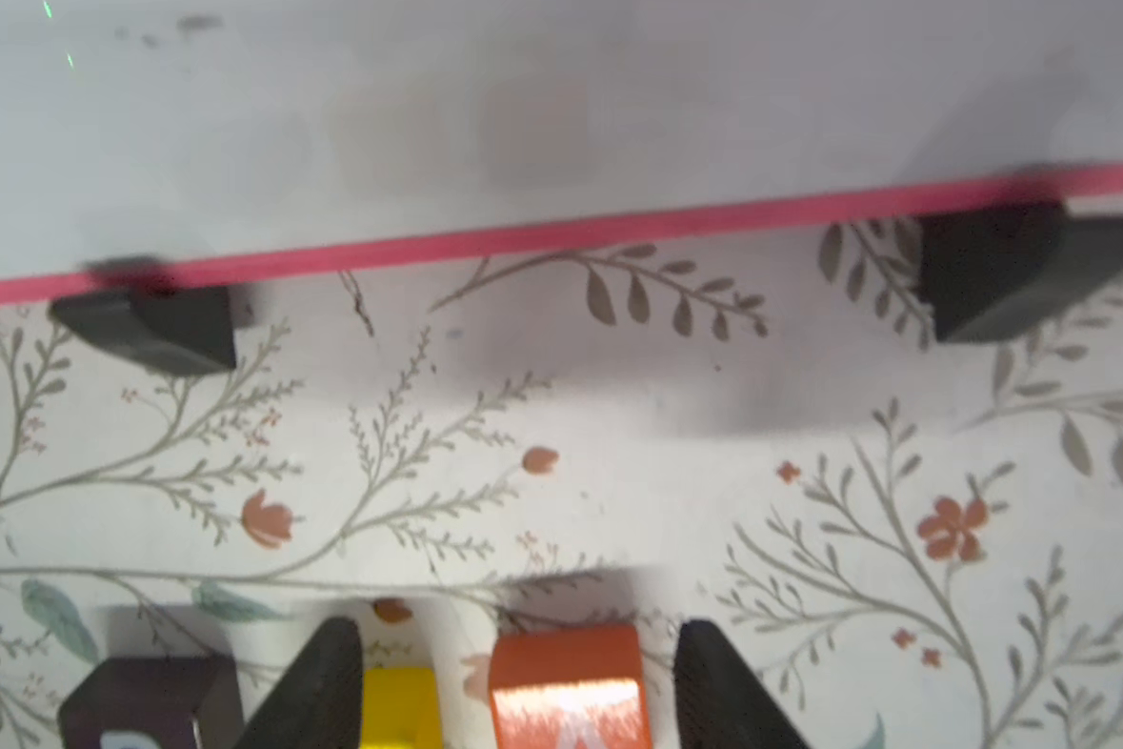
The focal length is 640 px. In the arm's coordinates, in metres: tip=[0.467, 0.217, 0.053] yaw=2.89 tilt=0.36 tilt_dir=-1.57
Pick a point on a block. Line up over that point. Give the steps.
Block: at (567, 686)
Spot straight below the gripper: (537, 547)
Gap right in the image: about 0.007 m
Gap up in the image: about -0.018 m
Image right, in the arm's axes = (cos(yaw), sin(yaw)) = (cos(2.89), sin(2.89)) = (-0.969, 0.249)
Image up, in the arm's axes = (-sin(yaw), cos(yaw)) = (-0.249, -0.969)
Move = gap right * image right + gap up * image up = 0.007 * (-0.969, 0.249) + (-0.018) * (-0.249, -0.969) = (-0.002, 0.019) m
Target = tip + move = (0.467, 0.217) + (-0.002, 0.019) = (0.465, 0.236) m
Distance to move = sqrt((-0.002)^2 + 0.019^2) = 0.019 m
Lined up already (within 0.02 m)? 0.019 < 0.02, so yes
